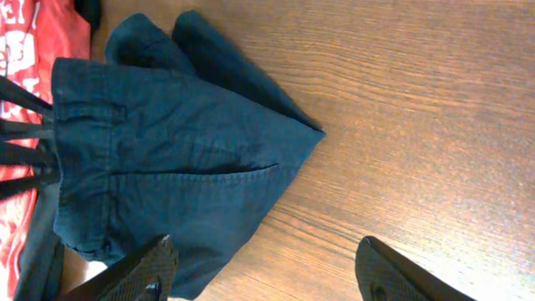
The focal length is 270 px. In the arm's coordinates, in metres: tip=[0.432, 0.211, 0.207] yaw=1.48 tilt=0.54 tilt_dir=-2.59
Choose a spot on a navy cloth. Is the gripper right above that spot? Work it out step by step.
Navy cloth: pixel (186, 138)
Where the gripper would land: (331, 181)
Gap right in the picture ≈ -0.135 m
Gap up in the picture ≈ 0.045 m
Picture right, in the arm's axes = (cos(yaw), sin(yaw)) = (cos(1.48), sin(1.48)) = (0.091, 0.996)
Picture up, in the arm's axes = (-sin(yaw), cos(yaw)) = (-0.996, 0.091)
Move = gap right × picture right + gap up × picture up = -0.135 × (0.091, 0.996) + 0.045 × (-0.996, 0.091) = (-0.057, -0.130) m
New position = tip + move = (0.432, 0.211) + (-0.057, -0.130) = (0.375, 0.081) m
Length of the move = √((-0.057)² + (-0.130)²) = 0.142 m
Lined up (within 0.02 m)? 0.142 ≥ 0.02, so no
